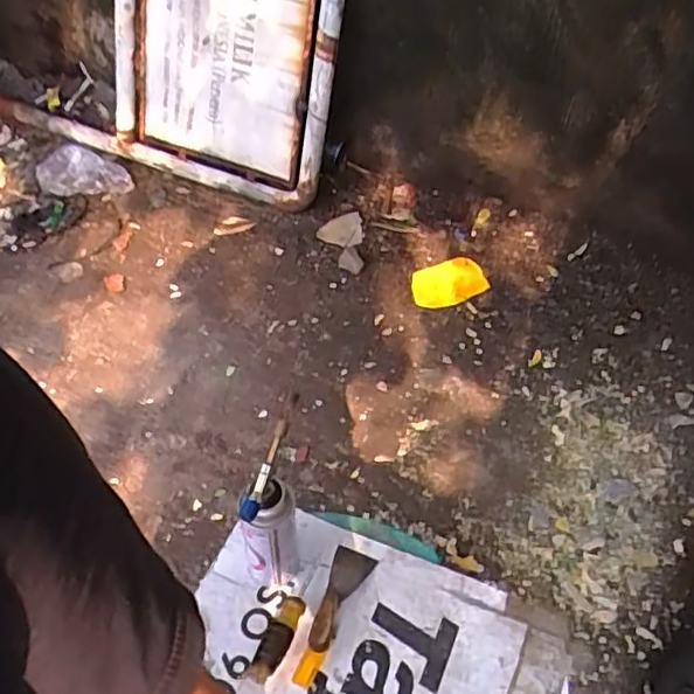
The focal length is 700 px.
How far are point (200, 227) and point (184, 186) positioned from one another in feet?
0.504

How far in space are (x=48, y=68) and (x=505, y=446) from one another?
6.300ft

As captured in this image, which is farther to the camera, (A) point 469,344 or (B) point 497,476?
(A) point 469,344

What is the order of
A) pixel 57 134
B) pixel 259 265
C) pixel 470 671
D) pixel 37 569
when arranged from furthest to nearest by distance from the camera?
pixel 57 134
pixel 259 265
pixel 470 671
pixel 37 569

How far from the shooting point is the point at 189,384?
1604 mm

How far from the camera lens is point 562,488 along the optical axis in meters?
1.454

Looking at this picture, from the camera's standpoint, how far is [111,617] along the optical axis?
0.274m

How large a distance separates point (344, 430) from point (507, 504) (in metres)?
0.377

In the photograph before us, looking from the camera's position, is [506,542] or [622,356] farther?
[622,356]

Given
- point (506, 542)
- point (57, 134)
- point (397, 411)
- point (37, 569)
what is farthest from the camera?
point (57, 134)

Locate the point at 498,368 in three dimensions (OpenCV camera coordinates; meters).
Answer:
(0.357, 0.051, 1.653)

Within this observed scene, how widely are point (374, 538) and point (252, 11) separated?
4.617ft

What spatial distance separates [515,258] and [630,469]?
2.104 ft

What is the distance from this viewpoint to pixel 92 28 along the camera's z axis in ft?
7.124

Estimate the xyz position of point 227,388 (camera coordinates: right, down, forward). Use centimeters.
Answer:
(-27.3, 9.5, 159.7)

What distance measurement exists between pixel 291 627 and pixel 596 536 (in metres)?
0.771

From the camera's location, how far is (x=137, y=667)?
0.937 ft

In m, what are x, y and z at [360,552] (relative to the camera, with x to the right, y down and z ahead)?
(0.018, 0.272, 0.930)

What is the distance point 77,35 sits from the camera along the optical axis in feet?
7.261

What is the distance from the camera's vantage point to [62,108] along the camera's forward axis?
228.2 centimetres

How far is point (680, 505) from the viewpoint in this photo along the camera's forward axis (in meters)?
1.435

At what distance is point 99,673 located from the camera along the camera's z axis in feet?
0.875

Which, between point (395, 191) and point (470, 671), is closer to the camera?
point (470, 671)
